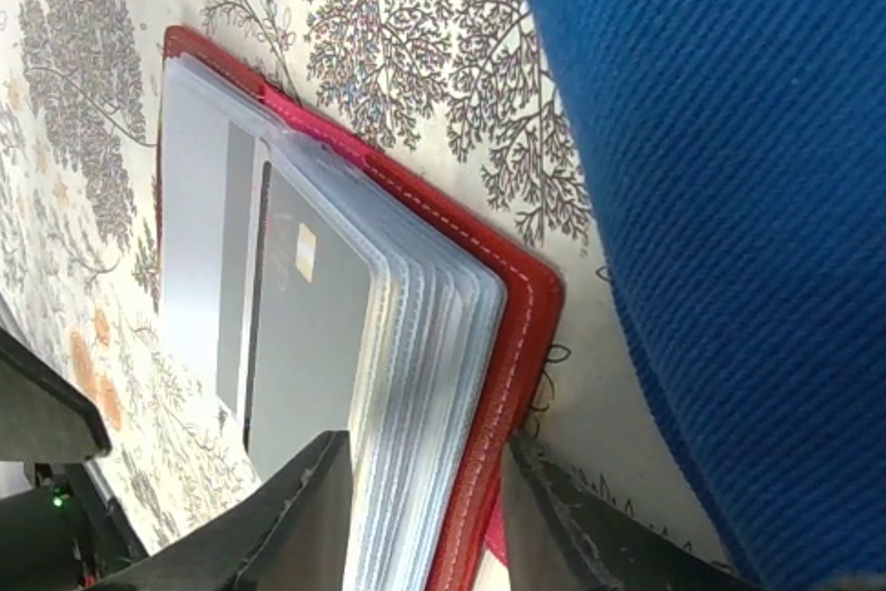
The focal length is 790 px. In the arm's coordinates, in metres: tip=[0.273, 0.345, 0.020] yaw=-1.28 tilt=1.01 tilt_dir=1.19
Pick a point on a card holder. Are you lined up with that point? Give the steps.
Card holder: pixel (531, 332)
Where the gripper would land if it went straight down: (454, 436)
Offset right in the picture: about 0.016 m
Offset up in the picture: about 0.025 m
Picture right, in the arm's axes = (cos(yaw), sin(yaw)) = (cos(-1.28), sin(-1.28)) = (0.287, -0.958)
Picture up, in the arm's axes = (-sin(yaw), cos(yaw)) = (0.958, 0.287)
Move = offset right * picture right + offset up * picture up = 0.016 * (0.287, -0.958) + 0.025 * (0.958, 0.287) = (0.029, -0.008) m
New position = tip + move = (0.273, 0.345) + (0.029, -0.008) = (0.302, 0.337) m
Length of the move = sqrt(0.029^2 + (-0.008)^2) = 0.030 m
Lined up (within 0.02 m)? 0.030 >= 0.02, so no
